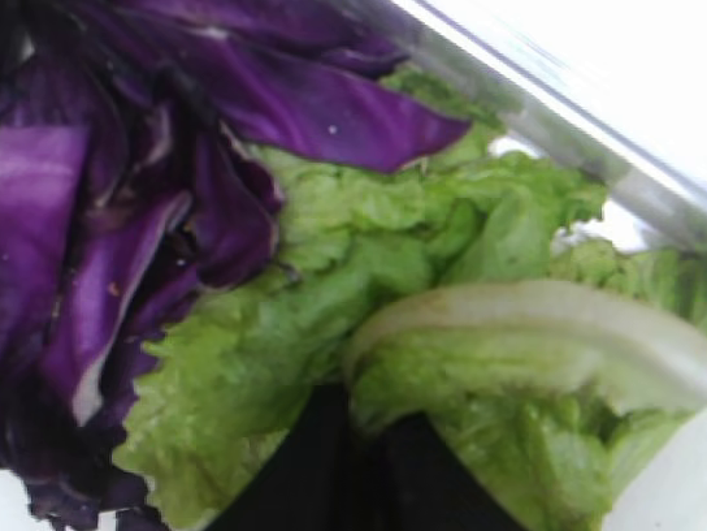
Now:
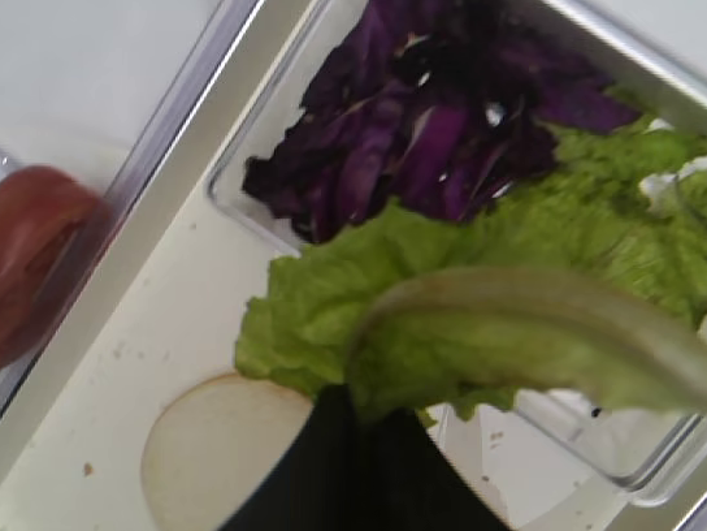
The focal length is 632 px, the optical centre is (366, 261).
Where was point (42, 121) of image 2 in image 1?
out of view
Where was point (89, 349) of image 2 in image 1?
out of view
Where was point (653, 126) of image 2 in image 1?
[493, 152]
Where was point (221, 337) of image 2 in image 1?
out of view
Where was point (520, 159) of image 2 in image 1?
[214, 232]
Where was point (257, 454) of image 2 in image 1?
out of view
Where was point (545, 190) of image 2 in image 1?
[262, 303]
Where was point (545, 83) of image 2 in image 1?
[247, 67]
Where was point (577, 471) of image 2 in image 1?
out of view
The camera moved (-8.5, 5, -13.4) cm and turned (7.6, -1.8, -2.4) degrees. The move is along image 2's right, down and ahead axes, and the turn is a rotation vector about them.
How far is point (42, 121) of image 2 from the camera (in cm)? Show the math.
Match in image 1: out of view, so can't triangulate
Depth ~ 29.2 cm
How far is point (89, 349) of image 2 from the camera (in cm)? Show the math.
Match in image 1: out of view, so can't triangulate
Depth ~ 30.3 cm
